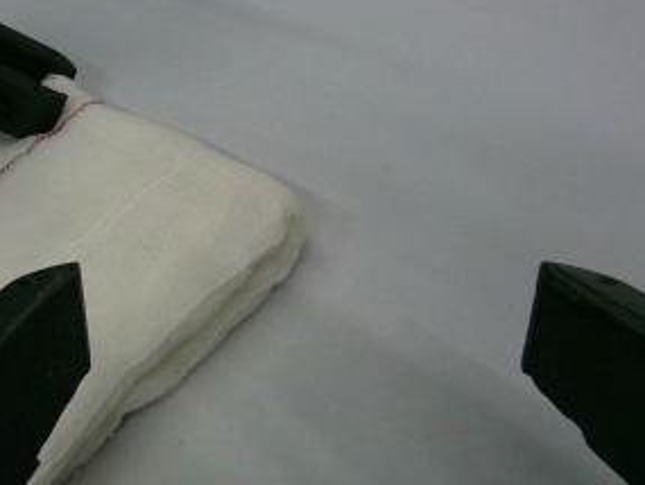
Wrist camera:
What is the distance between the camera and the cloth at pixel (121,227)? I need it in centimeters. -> 14.7 centimeters.
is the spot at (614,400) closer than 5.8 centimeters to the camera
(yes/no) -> No.
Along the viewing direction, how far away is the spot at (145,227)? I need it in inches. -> 5.8 inches.
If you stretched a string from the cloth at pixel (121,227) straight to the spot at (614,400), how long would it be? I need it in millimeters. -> 129 millimeters.
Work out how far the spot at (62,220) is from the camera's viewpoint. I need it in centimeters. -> 15.2 centimeters.
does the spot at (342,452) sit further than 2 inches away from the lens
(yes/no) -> Yes.
